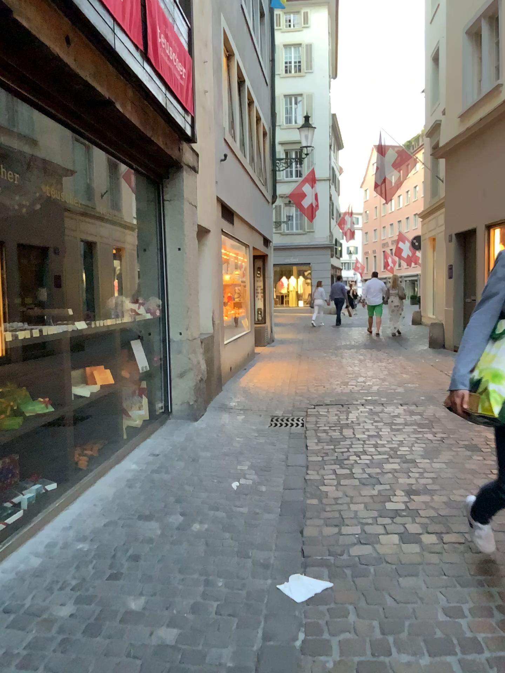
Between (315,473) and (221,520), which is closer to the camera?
(221,520)

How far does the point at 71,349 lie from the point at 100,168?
1481 mm

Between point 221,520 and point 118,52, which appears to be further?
point 118,52

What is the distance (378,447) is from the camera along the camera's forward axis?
4594mm

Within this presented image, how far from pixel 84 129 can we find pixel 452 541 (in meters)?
3.43

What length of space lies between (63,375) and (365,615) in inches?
87.8

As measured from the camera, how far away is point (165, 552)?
2832 millimetres

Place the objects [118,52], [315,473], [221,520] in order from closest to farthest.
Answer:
1. [221,520]
2. [118,52]
3. [315,473]

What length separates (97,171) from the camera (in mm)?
4363

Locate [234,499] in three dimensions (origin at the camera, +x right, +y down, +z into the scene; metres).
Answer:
(-0.11, 1.09, 3.59)

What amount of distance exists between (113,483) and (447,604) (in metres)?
2.28

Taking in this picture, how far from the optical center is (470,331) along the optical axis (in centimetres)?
226

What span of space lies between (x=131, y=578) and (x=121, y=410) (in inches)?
88.9

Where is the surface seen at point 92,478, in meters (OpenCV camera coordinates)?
(-1.08, 1.01, 3.81)

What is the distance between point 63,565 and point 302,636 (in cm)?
121

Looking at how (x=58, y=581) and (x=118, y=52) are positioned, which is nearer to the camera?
(x=58, y=581)

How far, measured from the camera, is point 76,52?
3.12m

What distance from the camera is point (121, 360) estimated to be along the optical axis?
4.66 metres

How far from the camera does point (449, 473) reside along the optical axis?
12.7 feet

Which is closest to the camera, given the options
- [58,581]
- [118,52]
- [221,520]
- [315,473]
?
[58,581]

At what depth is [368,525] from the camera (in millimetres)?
3107

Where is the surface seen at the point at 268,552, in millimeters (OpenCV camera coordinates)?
(85, 1130, 2855)

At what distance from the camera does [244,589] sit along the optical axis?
8.16 ft
